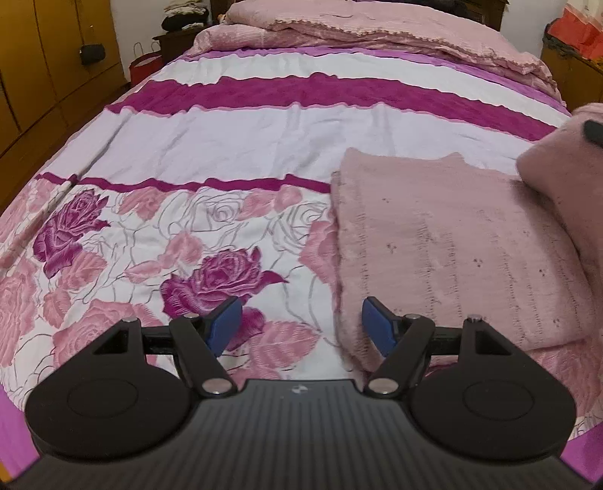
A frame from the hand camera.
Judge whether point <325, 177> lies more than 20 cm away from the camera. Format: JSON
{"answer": true}

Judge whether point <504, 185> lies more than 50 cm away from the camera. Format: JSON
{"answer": false}

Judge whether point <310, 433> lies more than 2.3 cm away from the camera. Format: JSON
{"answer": true}

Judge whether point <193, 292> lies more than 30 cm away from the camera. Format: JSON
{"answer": false}

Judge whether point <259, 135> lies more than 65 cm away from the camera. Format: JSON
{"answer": false}

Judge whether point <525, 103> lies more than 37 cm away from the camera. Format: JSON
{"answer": true}

